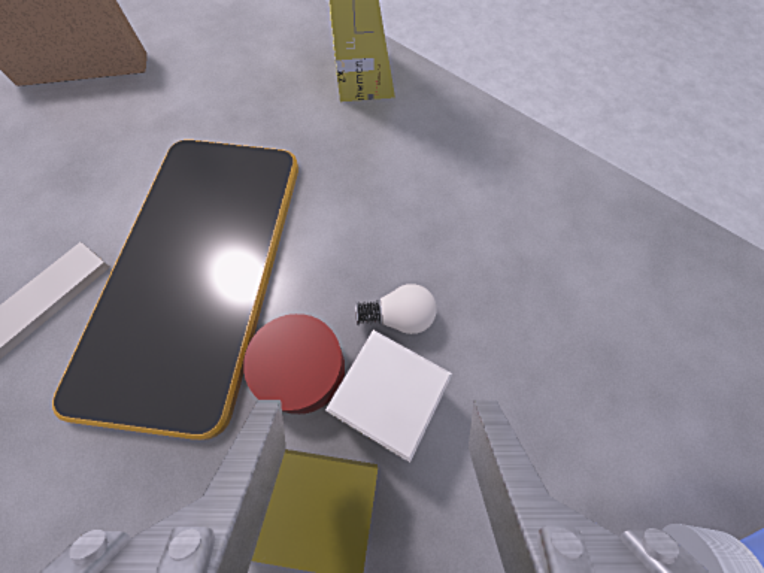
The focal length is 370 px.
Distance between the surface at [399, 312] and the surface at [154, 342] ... 113 millimetres
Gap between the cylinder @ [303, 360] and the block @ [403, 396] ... 5 millimetres
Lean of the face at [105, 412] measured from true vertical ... 90 deg
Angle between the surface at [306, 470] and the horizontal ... 0 deg
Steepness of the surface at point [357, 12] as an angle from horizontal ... 90 deg
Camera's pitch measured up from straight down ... 23 deg
